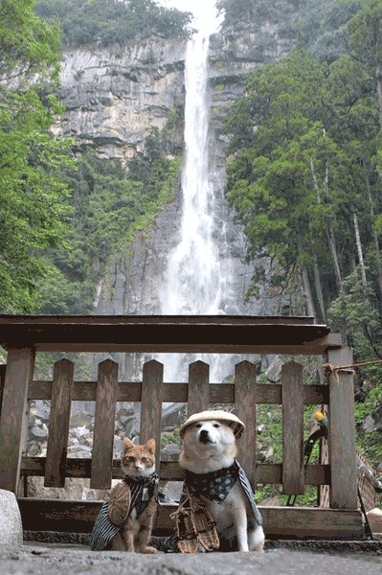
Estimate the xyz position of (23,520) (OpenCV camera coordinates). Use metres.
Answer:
(-1.27, 1.77, 3.76)

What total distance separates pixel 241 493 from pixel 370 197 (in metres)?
17.3

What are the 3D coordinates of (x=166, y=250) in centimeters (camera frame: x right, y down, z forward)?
(-160, -238, 3195)

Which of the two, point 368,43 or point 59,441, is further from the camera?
point 368,43

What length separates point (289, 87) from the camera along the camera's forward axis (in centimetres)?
2102

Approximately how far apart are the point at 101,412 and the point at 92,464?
40 centimetres

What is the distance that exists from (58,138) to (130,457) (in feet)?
32.5

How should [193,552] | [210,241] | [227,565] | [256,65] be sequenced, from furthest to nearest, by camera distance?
[256,65] > [210,241] > [193,552] > [227,565]

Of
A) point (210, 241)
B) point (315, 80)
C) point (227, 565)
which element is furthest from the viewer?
point (210, 241)

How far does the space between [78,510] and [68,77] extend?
40.1m

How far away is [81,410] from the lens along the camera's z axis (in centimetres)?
2386

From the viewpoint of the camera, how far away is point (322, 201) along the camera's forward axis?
18562mm

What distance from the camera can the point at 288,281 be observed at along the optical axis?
898 inches

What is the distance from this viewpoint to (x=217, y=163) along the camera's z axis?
111ft

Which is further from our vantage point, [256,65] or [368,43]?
[256,65]

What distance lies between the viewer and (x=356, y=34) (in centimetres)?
1856

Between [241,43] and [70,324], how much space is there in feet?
130

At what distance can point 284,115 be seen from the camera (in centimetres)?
2069

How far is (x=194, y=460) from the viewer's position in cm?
284

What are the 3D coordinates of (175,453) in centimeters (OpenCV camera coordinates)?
(-46, 503, 1501)

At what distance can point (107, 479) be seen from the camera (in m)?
3.81

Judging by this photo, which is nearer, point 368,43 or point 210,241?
point 368,43

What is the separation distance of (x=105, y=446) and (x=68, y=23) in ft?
143
